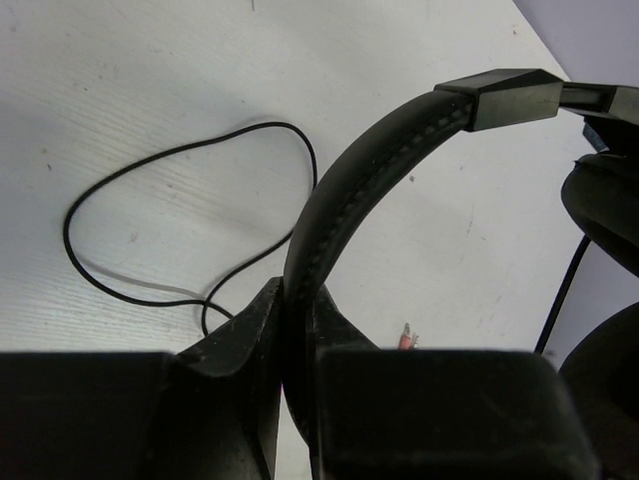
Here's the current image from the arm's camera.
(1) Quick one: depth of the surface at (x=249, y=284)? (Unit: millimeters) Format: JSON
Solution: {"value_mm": 310}
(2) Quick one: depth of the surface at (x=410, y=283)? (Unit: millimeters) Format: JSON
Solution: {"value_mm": 412}
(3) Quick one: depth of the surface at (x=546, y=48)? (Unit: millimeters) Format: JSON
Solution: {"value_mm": 454}
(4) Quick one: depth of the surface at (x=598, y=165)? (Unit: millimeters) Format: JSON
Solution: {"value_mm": 128}
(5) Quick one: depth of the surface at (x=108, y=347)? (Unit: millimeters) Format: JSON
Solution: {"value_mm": 262}
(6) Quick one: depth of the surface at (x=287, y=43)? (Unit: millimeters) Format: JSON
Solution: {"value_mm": 285}
